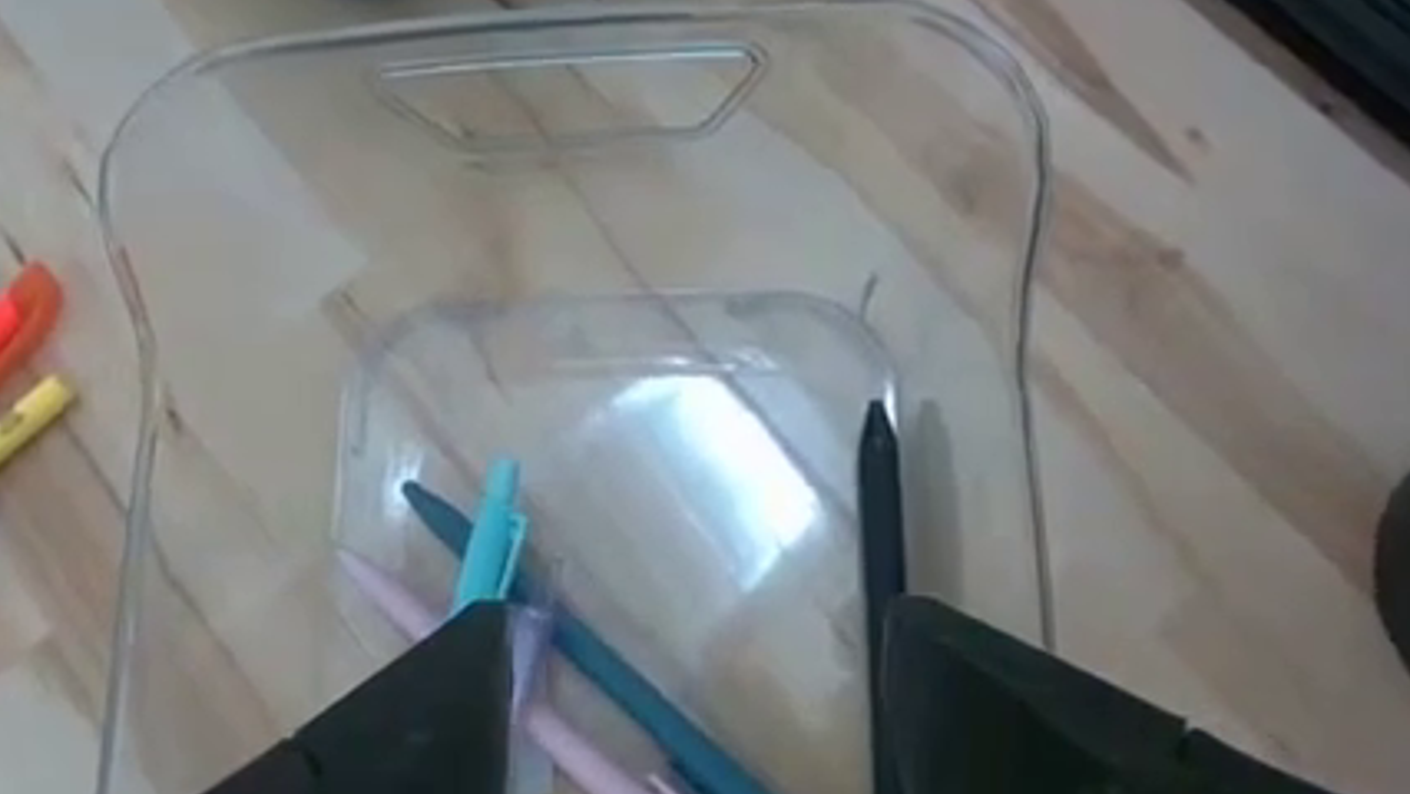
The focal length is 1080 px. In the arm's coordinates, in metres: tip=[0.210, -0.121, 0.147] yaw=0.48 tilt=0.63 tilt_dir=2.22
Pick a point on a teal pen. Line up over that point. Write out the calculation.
Teal pen: at (729, 789)
Going straight down, the gripper lands at: (718, 698)
Error right in the picture ≈ 0.002 m
Error up in the picture ≈ -0.020 m
Picture right, in the arm's axes = (cos(yaw), sin(yaw)) = (cos(0.48), sin(0.48)) = (0.887, 0.462)
Picture up, in the arm's axes = (-sin(yaw), cos(yaw)) = (-0.462, 0.887)
Move = error right × picture right + error up × picture up = 0.002 × (0.887, 0.462) + (-0.020) × (-0.462, 0.887) = (0.011, -0.017) m
Goal = tip + move = (0.210, -0.121) + (0.011, -0.017) = (0.221, -0.138) m
Length of the move = √(0.011² + (-0.017)²) = 0.02025 m
Lined up before the move (within 0.02 m)? 0.02025 ≥ 0.02, so no
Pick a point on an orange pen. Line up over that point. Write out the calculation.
Orange pen: at (1, 335)
Going straight down, the gripper lands at: (718, 698)
Error right in the picture ≈ -0.202 m
Error up in the picture ≈ 0.102 m
Picture right, in the arm's axes = (cos(yaw), sin(yaw)) = (cos(0.48), sin(0.48)) = (0.887, 0.462)
Picture up, in the arm's axes = (-sin(yaw), cos(yaw)) = (-0.462, 0.887)
Move = error right × picture right + error up × picture up = -0.202 × (0.887, 0.462) + 0.102 × (-0.462, 0.887) = (-0.226, -0.003) m
Goal = tip + move = (0.210, -0.121) + (-0.226, -0.003) = (-0.016, -0.124) m
Length of the move = √((-0.226)² + (-0.003)²) = 0.226 m
Lined up before the move (within 0.02 m)? 0.226 ≥ 0.02, so no
